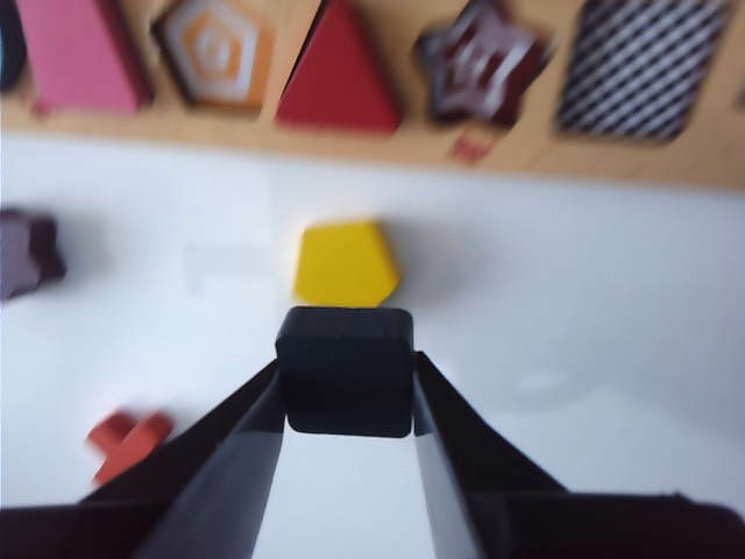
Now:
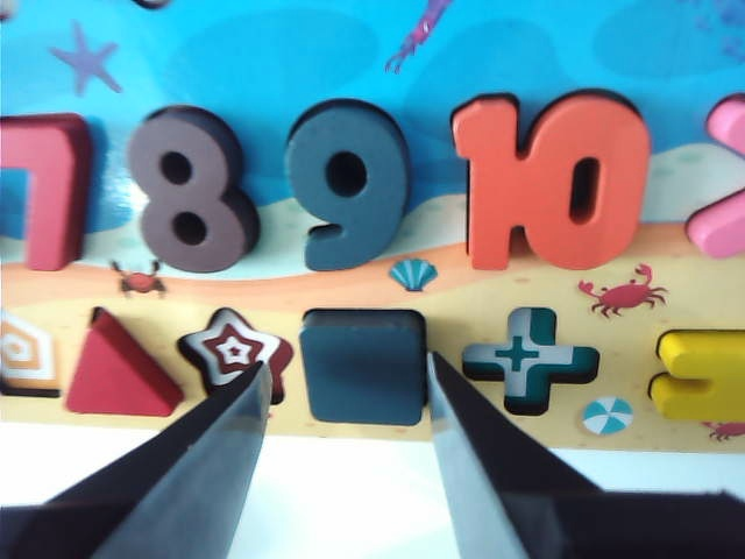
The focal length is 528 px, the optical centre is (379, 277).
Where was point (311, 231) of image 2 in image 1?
out of view
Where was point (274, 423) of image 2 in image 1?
[490, 159]
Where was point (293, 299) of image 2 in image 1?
out of view
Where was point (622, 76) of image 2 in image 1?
out of view
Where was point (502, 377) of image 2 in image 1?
out of view
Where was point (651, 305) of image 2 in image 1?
out of view
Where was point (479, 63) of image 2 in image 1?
out of view
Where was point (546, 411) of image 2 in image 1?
out of view
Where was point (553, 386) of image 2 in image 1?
out of view
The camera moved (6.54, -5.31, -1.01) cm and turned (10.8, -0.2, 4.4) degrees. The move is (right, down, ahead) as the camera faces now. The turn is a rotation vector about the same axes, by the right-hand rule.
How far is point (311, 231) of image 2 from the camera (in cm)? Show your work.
Same point in image 1: out of view, so can't triangulate
Depth by eye ≈ 13.5 cm
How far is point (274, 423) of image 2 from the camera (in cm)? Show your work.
Same point in image 1: (490, 159)
Lens distortion: small
Corrected for the turn = (490, 159) rotated by (-10.8, 0.2, -4.4) degrees = (484, 252)
Parallax in x = 484 - 274 = 210 px
Pixels from centre = 484 - 379 = 105 px
Depth = (focal length · move right - pixels from centre · move ahead) / parallax = (528 · 6.54 - 105 · (-1.01)) / 210 = (3453.12 - (-106.05)) / 210 = 3559.17 / 210 = 16.9 cm
